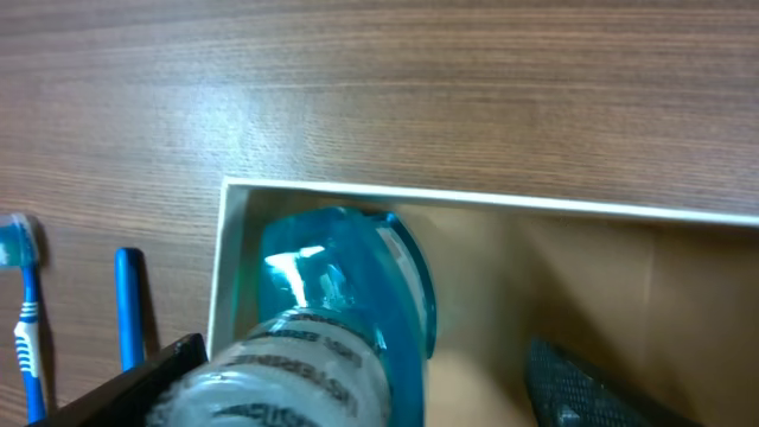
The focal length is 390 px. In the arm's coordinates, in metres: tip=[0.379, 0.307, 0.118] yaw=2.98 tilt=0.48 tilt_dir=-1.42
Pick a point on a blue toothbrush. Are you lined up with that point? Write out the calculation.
Blue toothbrush: at (19, 255)
Spot straight below the gripper: (412, 279)
Gap right in the picture ≈ -0.264 m
Gap up in the picture ≈ 0.009 m
Picture right, in the arm's axes = (cos(yaw), sin(yaw)) = (cos(2.98), sin(2.98)) = (-0.987, 0.161)
Picture up, in the arm's axes = (-sin(yaw), cos(yaw)) = (-0.161, -0.987)
Move = gap right * picture right + gap up * picture up = -0.264 * (-0.987, 0.161) + 0.009 * (-0.161, -0.987) = (0.259, -0.051) m
Target = tip + move = (0.379, 0.307) + (0.259, -0.051) = (0.638, 0.256) m
Length of the move = sqrt(0.259^2 + (-0.051)^2) = 0.264 m
Lined up (within 0.02 m)? 0.264 >= 0.02, so no
